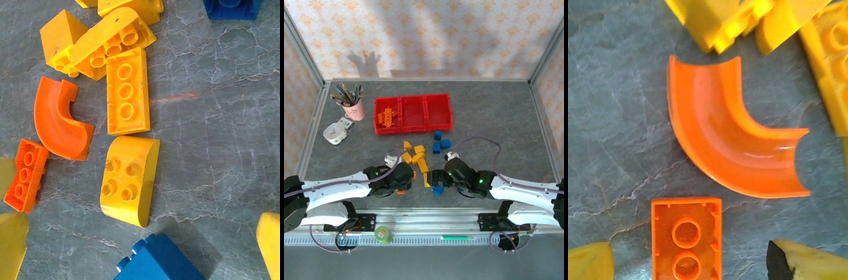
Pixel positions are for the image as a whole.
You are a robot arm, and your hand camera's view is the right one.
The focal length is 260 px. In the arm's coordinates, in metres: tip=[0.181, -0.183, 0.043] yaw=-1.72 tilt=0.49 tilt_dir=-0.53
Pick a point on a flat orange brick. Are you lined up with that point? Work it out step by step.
Flat orange brick: at (686, 263)
Going straight down, the gripper lands at: (678, 234)
Gap right in the image ≈ 0.003 m
Gap up in the image ≈ -0.014 m
Image right, in the arm's axes = (cos(yaw), sin(yaw)) = (cos(-1.72), sin(-1.72)) = (-0.149, -0.989)
Image up, in the arm's axes = (-sin(yaw), cos(yaw)) = (0.989, -0.149)
Move = gap right · image right + gap up · image up = 0.003 · (-0.149, -0.989) + (-0.014) · (0.989, -0.149) = (-0.014, -0.001) m
Target = tip + move = (0.181, -0.183) + (-0.014, -0.001) = (0.167, -0.184) m
Length of the move = √((-0.014)² + (-0.001)²) = 0.014 m
Lined up (within 0.02 m)? 0.014 < 0.02, so yes
